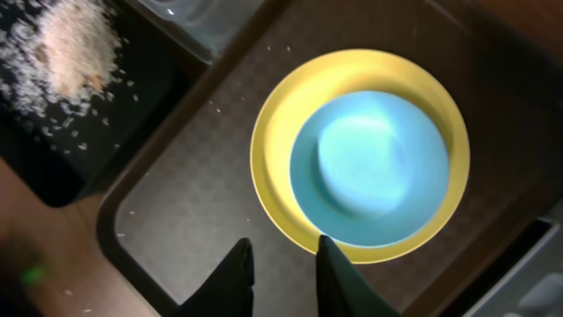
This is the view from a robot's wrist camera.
Which image direction, left or right, takes a centred tool toward the light blue bowl at pixel column 370, row 168?

Right

Would a gripper starting at the left edge of the image have more or less risk of hitting the light blue bowl at pixel column 370, row 168 than one at the right edge?

Less

